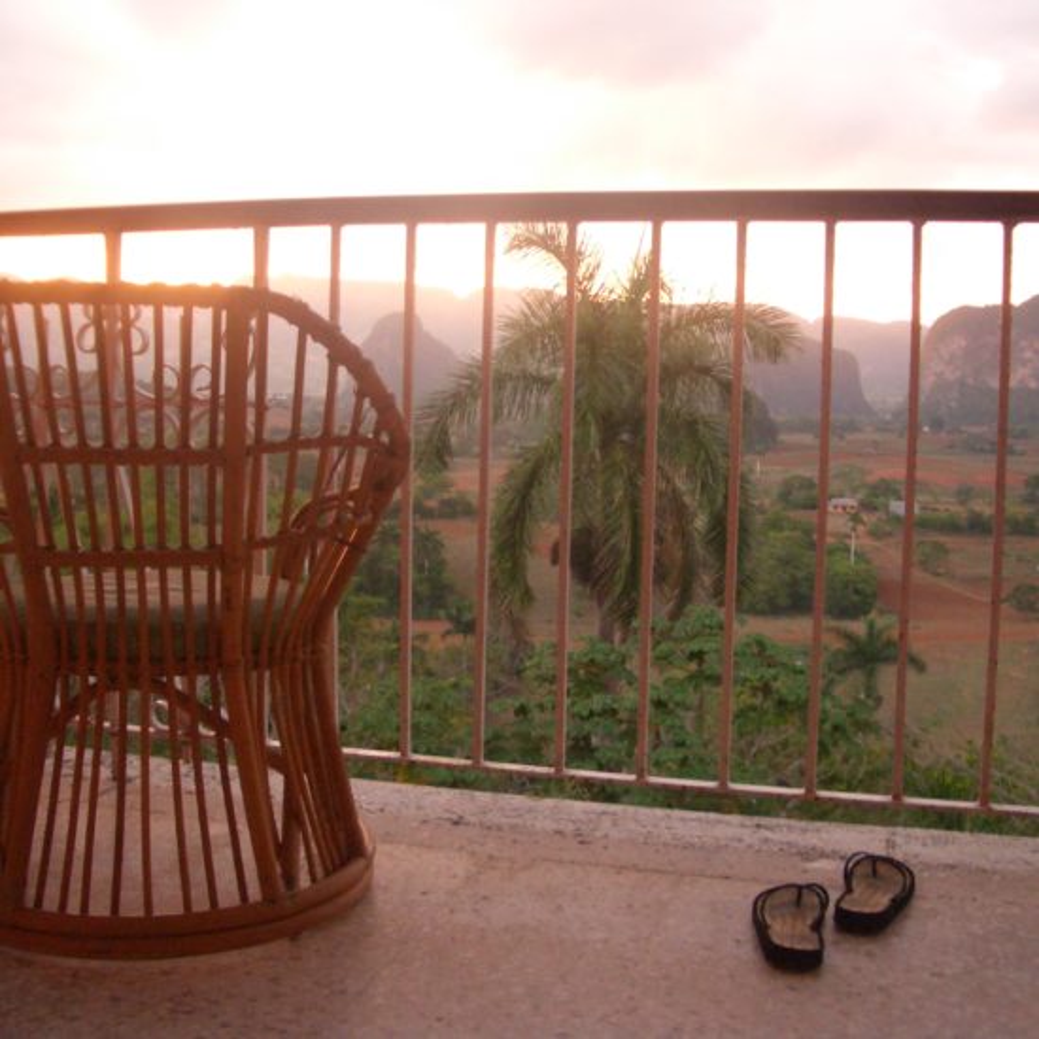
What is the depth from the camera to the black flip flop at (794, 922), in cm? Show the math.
Opposite edges: (791, 882), (791, 973)
Actual size across the line of sight ~ 13.5 cm
Size in pixels = 973 - 882 = 91 px
Focal length ~ 1260 px
Distance = focal length * actual size / size in pixels = 1260 * 13.5 / 91 = 186.9 cm
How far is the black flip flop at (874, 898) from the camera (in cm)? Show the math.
Opposite edges: (872, 852), (872, 936)
Actual size across the line of sight ~ 13.3 cm
Size in pixels = 936 - 852 = 84 px
Distance = focal length * actual size / size in pixels = 1260 * 13.3 / 84 = 199.5 cm
